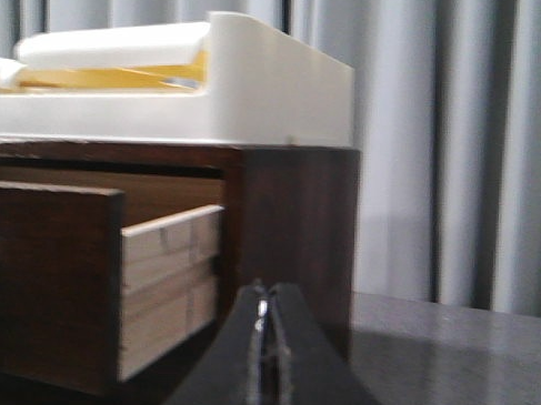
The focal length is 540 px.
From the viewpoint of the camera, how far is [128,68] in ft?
1.048

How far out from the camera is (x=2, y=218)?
218 millimetres

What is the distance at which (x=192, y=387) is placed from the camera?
0.077 m

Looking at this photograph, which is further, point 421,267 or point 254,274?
point 421,267

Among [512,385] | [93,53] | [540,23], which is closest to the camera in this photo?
[93,53]

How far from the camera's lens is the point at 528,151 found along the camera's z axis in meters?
0.712

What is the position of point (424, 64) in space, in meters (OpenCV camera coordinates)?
(0.215, -0.192, 0.752)

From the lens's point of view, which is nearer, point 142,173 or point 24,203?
point 24,203

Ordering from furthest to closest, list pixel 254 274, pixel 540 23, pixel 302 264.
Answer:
1. pixel 540 23
2. pixel 302 264
3. pixel 254 274

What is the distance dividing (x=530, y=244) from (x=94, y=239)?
65.8 centimetres

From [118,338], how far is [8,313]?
0.049m

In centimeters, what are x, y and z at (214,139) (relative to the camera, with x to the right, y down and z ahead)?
(-3.0, -3.5, 29.6)

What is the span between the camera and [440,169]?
0.766 metres

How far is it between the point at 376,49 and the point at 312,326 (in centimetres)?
74.0

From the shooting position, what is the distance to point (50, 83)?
0.348 meters

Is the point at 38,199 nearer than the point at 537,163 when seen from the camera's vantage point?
Yes

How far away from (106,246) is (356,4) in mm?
704

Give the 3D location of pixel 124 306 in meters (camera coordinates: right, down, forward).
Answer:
(-0.056, 0.040, 0.214)

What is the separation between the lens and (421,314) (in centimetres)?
69.8

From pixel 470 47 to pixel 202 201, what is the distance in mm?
561

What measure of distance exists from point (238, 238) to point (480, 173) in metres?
0.558

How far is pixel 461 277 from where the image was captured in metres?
0.750

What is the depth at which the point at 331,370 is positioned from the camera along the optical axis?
0.080 metres
